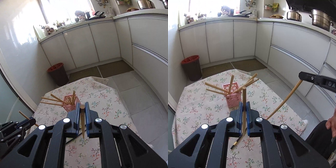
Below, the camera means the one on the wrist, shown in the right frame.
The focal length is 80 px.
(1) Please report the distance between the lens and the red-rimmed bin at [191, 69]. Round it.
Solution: The red-rimmed bin at [191, 69] sits about 77 cm away.
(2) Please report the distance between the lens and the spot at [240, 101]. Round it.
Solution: The spot at [240, 101] sits about 38 cm away.
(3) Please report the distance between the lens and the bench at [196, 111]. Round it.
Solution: The bench at [196, 111] sits about 33 cm away.
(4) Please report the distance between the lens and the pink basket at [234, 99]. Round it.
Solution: The pink basket at [234, 99] sits about 35 cm away.
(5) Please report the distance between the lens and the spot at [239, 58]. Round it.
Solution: The spot at [239, 58] sits about 136 cm away.
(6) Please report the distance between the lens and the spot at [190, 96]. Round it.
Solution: The spot at [190, 96] sits about 39 cm away.
